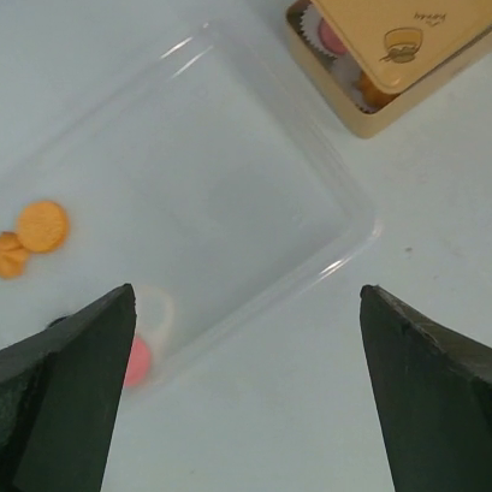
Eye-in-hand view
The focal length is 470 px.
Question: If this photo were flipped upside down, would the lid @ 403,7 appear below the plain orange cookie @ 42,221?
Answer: Yes.

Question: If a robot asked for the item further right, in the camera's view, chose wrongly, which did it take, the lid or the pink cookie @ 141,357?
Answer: The pink cookie.

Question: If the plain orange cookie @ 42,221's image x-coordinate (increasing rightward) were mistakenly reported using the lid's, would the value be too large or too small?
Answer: Too large.

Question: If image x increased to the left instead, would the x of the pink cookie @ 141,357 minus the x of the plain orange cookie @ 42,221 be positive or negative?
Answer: Negative.

